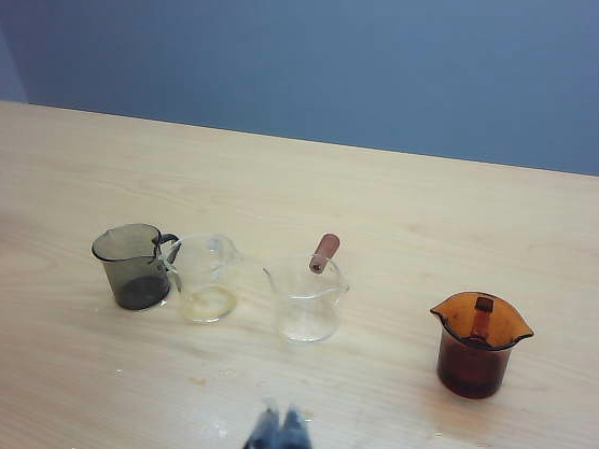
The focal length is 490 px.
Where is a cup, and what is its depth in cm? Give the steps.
Location: (129, 250)
Opposite edges: (125, 225), (161, 299)
Size in pixels = sqrt((161 - 125)^2 + (299 - 225)^2) = 82 px
True size ≈ 8.0 cm
Depth = focal length * true size / size in pixels = 490 * 8.0 / 82 = 47.8 cm
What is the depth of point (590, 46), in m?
0.596
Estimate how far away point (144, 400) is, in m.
0.381
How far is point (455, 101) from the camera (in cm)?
68.3
